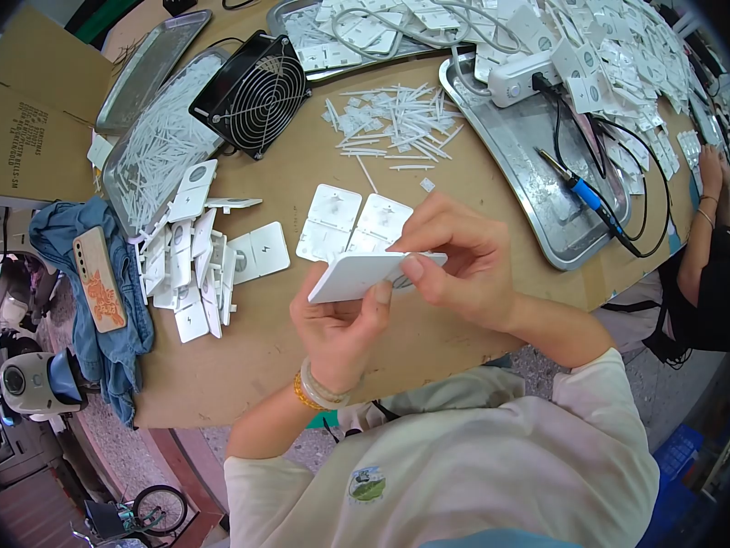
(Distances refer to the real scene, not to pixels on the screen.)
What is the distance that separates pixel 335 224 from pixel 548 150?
299 millimetres

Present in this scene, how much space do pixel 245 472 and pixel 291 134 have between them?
405 millimetres

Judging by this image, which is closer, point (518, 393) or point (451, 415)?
point (451, 415)

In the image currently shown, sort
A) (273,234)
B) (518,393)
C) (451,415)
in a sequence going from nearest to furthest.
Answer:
(273,234) < (451,415) < (518,393)

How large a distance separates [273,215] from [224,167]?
0.104 metres

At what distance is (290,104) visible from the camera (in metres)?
0.280

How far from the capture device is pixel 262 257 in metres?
0.297

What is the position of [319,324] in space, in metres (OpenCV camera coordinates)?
(-0.033, 0.036, 0.198)

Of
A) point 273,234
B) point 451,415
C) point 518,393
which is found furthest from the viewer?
point 518,393

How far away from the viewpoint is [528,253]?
0.298 metres

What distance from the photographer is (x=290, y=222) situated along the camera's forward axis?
12.26 inches

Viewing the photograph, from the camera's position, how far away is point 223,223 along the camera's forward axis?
0.318 metres

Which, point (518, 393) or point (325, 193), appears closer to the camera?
point (325, 193)

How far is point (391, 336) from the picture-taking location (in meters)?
0.307

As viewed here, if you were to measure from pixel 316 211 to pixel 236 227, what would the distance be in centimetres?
10.3

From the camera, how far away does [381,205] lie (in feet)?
0.993

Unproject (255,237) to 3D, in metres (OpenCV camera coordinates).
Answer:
(-0.125, -0.041, 0.300)

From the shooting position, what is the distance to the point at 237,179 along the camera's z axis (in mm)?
315

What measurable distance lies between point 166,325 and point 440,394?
41.9 cm

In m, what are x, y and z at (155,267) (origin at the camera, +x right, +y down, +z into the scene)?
(-0.266, -0.009, 0.284)

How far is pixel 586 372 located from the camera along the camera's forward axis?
0.732 feet

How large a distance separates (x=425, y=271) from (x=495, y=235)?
0.185ft
